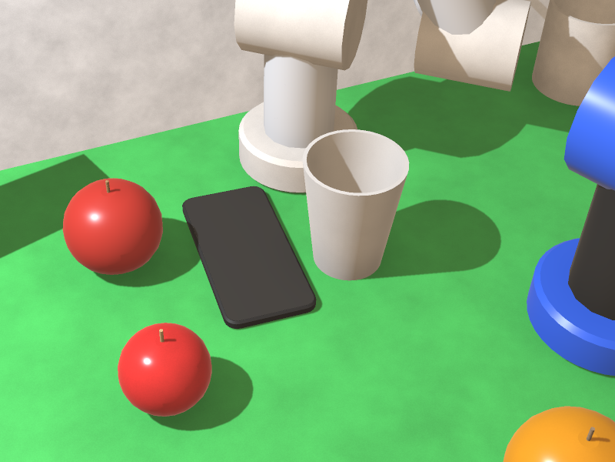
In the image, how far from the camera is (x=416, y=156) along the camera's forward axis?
0.849 meters

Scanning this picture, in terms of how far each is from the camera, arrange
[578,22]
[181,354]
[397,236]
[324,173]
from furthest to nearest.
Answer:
[578,22], [397,236], [324,173], [181,354]

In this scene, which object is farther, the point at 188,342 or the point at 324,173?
the point at 324,173

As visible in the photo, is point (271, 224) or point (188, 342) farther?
point (271, 224)

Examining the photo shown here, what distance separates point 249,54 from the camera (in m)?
1.192

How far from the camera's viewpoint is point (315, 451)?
24.03 inches

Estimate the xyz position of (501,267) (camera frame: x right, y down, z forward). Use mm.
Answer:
(156, 29, 746)

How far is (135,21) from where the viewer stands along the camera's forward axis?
1.091 m

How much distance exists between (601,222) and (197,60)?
2.197 feet

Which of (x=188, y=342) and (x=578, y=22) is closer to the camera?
(x=188, y=342)

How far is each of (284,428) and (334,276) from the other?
148 mm

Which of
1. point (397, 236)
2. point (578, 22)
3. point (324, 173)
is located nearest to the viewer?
point (324, 173)

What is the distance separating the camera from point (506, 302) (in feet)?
2.353

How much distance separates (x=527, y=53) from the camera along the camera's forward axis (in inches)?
38.96

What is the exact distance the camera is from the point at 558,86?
91.4 centimetres

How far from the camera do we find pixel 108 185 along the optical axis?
26.96 inches

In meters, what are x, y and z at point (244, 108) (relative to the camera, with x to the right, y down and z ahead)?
(-0.084, -0.165, 1.245)

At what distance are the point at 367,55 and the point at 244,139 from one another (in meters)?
0.523

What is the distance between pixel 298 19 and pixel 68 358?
0.994ft

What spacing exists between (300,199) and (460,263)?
0.489 ft

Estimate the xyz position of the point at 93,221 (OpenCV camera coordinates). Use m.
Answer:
(-0.157, -0.007, 0.677)

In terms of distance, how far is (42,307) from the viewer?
696mm

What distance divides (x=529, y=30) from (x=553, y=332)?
826mm
